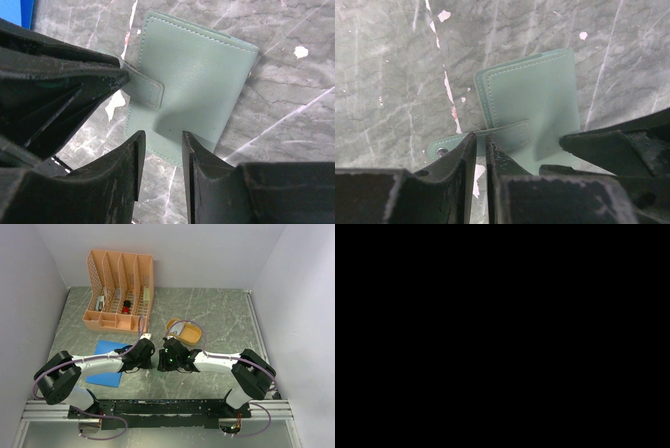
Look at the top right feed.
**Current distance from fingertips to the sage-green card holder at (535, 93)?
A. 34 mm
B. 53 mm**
B. 53 mm

